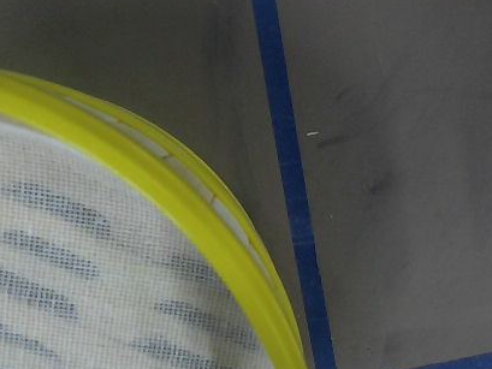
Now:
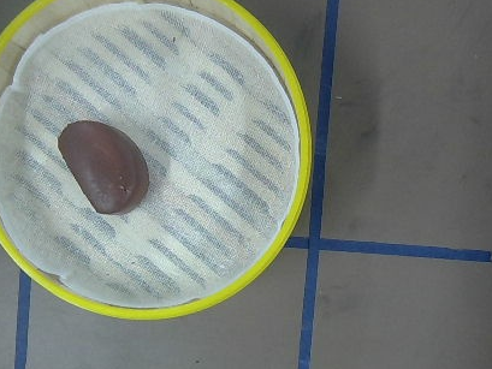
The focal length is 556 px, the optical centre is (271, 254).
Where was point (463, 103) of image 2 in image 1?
out of view
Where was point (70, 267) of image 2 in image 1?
out of view
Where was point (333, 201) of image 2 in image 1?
[347, 316]
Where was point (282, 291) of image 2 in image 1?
out of view
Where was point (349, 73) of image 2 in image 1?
[321, 83]
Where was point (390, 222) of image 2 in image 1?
[452, 325]
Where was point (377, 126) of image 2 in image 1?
[393, 167]
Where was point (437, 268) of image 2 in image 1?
out of view
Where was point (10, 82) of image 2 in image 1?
out of view
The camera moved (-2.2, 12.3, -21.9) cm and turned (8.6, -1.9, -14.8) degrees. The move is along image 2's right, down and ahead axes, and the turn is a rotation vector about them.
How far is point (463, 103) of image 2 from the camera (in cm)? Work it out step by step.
In image 1: out of view, so can't triangulate
Estimated depth ~ 47.1 cm
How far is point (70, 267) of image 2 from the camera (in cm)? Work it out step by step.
In image 1: out of view, so can't triangulate
Estimated depth ~ 38.0 cm
